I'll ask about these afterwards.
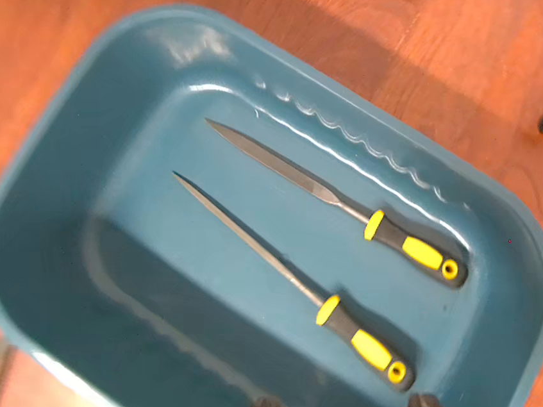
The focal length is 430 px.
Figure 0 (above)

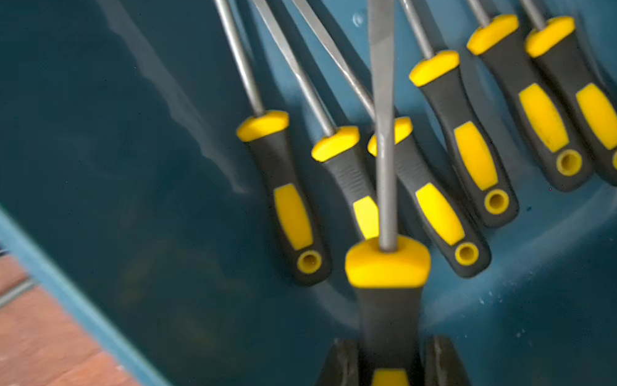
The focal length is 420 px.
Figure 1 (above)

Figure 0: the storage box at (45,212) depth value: 245 millimetres
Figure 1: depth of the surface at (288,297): 155 millimetres
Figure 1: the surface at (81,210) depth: 110 millimetres
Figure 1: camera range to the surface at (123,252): 115 millimetres
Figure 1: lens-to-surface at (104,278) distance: 109 millimetres
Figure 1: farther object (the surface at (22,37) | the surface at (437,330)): the surface at (437,330)
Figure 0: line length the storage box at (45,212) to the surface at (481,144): 242 millimetres
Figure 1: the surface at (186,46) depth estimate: 141 millimetres
